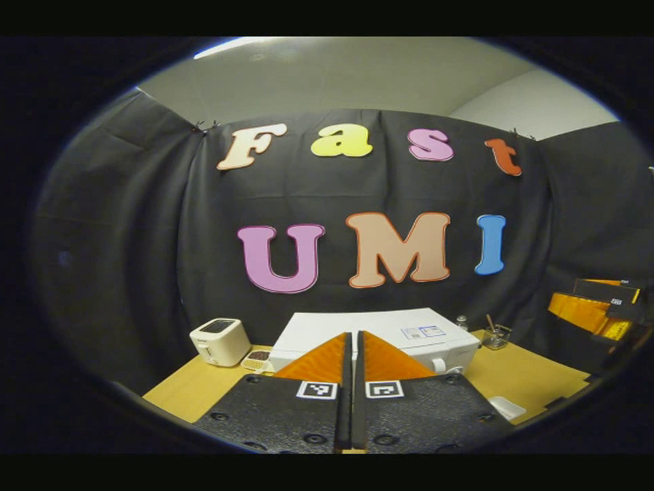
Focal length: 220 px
In this image, the depth of the surface at (x=357, y=202) is roughly 59 cm.
The real-world distance between the surface at (x=432, y=243) and the surface at (x=390, y=121) is approximately 47 cm.
The z-distance from the camera to the surface at (x=426, y=245) is 57 cm.
The surface at (x=432, y=243) is at a depth of 57 cm.
